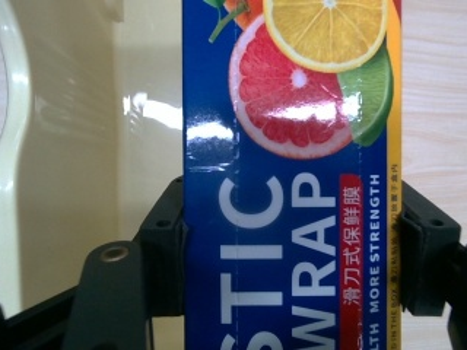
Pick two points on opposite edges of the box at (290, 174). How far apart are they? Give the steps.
Actual size ≈ 5.4 cm
Edges: (184, 174), (400, 174)
Size in pixels = 400 - 184 = 216 px
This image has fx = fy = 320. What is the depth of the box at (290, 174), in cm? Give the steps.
Depth = focal length * actual size / size in pixels = 320 * 5.4 / 216 = 8.0 cm
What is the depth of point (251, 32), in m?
0.078
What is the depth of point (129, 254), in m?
0.066
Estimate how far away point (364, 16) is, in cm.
7.9
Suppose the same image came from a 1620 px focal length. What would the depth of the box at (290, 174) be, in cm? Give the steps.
Depth = focal length * actual size / size in pixels = 1620 * 5.4 / 216 = 40.5 cm
